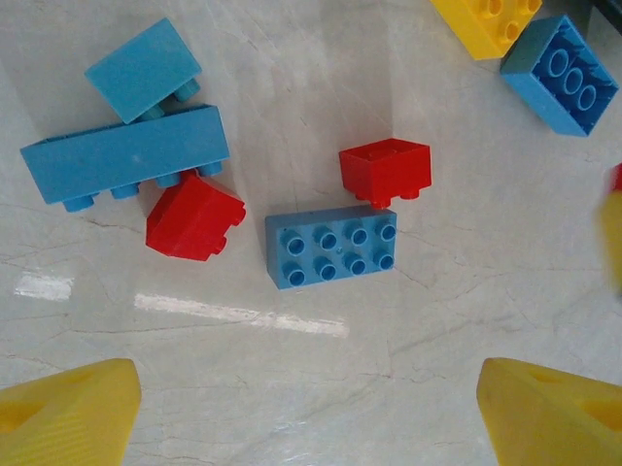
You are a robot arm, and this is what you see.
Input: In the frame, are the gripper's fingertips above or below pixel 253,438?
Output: Above.
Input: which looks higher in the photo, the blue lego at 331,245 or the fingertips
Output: The blue lego at 331,245.
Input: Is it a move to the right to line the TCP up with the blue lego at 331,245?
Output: Yes.
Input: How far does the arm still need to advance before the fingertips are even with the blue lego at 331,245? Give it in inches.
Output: Approx. 3.6 in.
